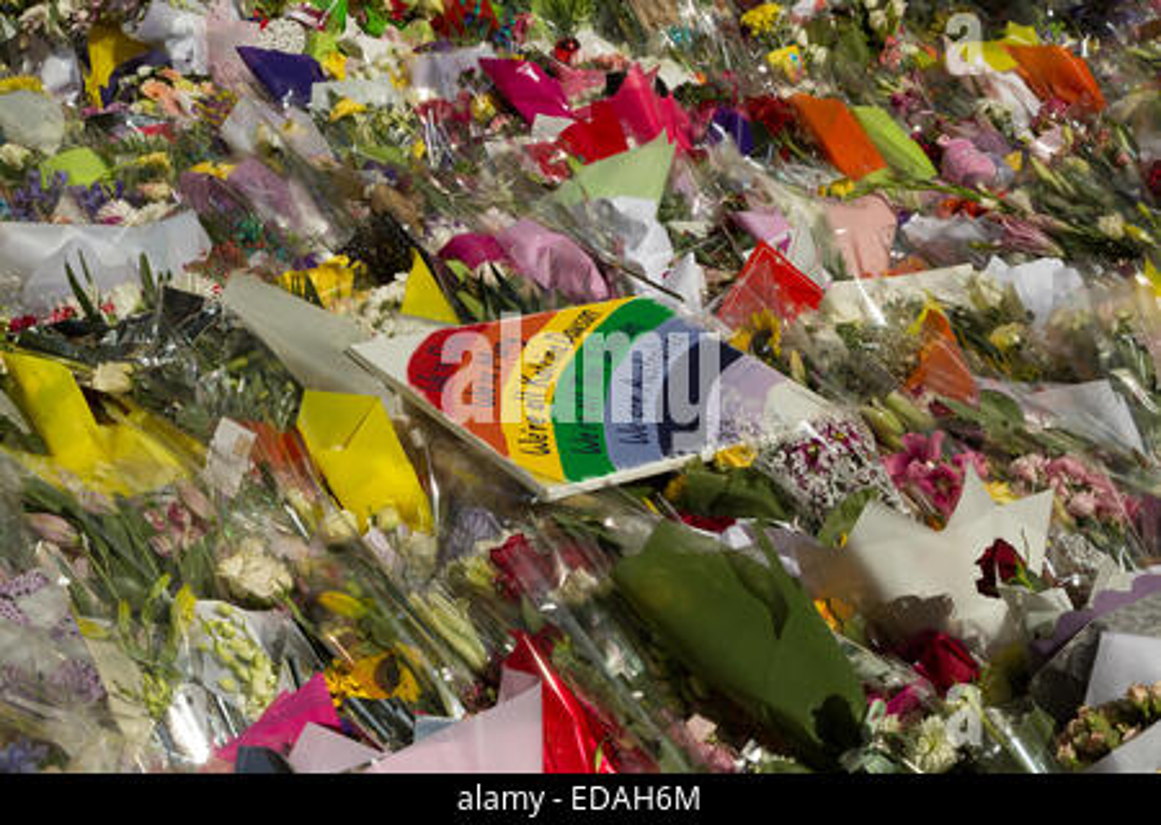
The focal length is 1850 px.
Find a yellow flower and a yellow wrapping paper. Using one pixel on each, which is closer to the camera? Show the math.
Yellow flower: at (372, 679), depth ≈ 248.6 cm
Yellow wrapping paper: at (362, 457), depth ≈ 273.6 cm
Compare the depths: 248.6 < 273.6
Closer: yellow flower
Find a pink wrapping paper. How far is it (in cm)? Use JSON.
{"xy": [483, 738], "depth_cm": 227.9}
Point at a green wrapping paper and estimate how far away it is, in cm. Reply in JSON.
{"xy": [746, 638], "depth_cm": 232.2}
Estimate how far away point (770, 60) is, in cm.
480.6
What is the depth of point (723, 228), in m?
3.779
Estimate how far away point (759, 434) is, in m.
2.846
